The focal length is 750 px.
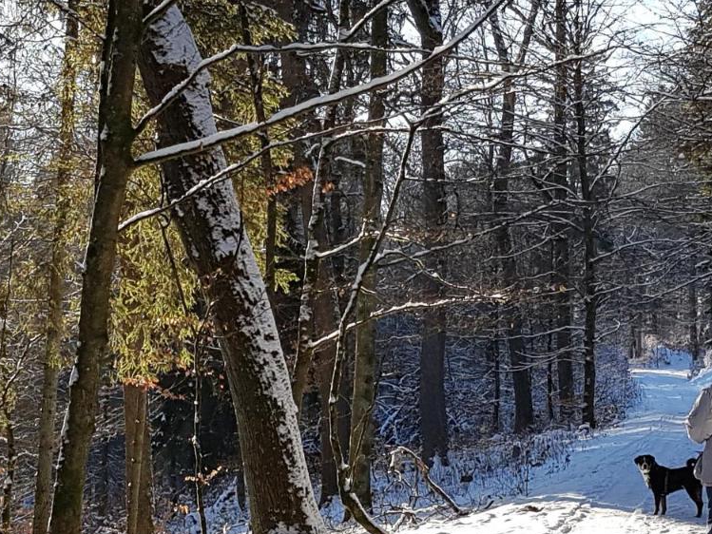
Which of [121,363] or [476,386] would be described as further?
[476,386]

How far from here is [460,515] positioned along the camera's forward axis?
9.72 metres

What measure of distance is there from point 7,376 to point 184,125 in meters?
7.51

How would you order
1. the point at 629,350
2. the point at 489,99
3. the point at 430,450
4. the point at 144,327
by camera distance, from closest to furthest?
the point at 144,327, the point at 489,99, the point at 430,450, the point at 629,350

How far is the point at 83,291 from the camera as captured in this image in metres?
4.17

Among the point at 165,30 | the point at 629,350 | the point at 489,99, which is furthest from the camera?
the point at 629,350

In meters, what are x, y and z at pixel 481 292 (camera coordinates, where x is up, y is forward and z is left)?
(-0.33, 9.82, -1.63)

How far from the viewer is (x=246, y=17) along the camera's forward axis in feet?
26.3

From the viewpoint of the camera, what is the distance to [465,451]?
71.7ft

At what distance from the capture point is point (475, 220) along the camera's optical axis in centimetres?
2242

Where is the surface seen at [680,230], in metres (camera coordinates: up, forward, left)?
(1.67, 34.63, -14.79)

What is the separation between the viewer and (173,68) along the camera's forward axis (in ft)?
20.6

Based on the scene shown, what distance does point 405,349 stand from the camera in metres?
34.8

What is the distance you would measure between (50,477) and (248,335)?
24.9 ft

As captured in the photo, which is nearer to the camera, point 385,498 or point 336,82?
point 336,82

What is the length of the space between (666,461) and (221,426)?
13.0 meters

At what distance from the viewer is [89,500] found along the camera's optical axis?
31.0 m

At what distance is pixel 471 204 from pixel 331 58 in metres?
15.8

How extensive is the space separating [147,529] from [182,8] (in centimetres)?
1041

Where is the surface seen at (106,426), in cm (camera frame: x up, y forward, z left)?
(-445, 2093, 696)

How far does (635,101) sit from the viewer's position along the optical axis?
1370cm

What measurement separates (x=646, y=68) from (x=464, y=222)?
10.0 m

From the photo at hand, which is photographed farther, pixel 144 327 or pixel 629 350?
pixel 629 350
